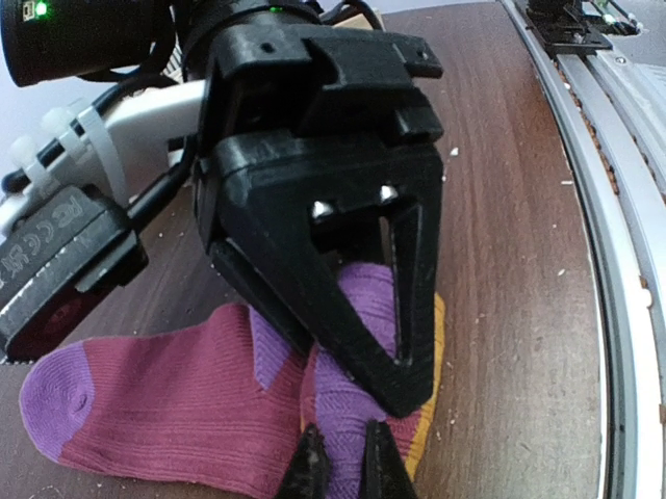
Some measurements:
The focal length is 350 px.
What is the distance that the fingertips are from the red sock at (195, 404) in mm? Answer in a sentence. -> The red sock at (195, 404) sits 79 millimeters from the gripper's fingertips.
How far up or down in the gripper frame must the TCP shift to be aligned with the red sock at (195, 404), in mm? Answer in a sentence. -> In the gripper's frame, the vertical correction needed to align with the red sock at (195, 404) is 28 millimeters down.
